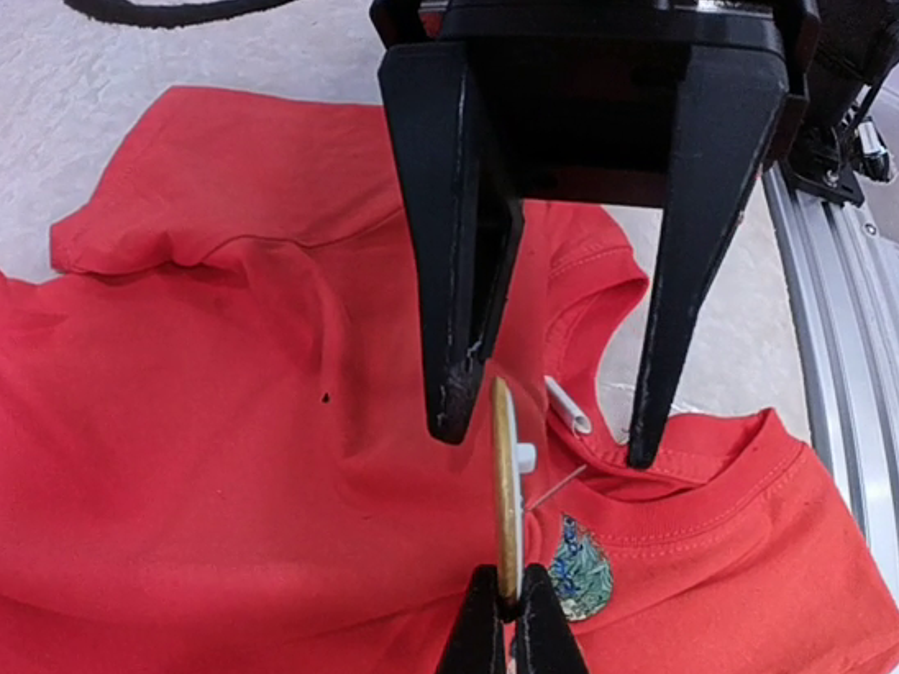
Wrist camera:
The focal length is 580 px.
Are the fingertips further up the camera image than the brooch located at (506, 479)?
No
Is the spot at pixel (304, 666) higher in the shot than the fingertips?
No
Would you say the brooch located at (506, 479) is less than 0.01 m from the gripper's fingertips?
No
